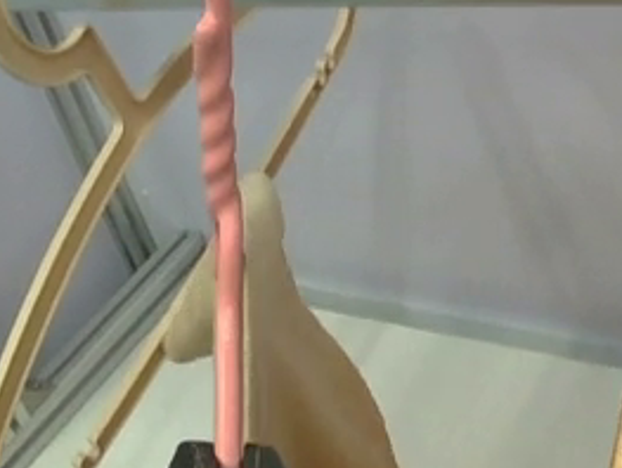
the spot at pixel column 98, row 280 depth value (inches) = 40.9
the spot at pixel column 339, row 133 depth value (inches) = 32.8
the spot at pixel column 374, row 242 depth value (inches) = 35.5
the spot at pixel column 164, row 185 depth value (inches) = 39.6
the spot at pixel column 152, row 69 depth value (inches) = 34.9
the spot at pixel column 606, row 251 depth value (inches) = 30.4
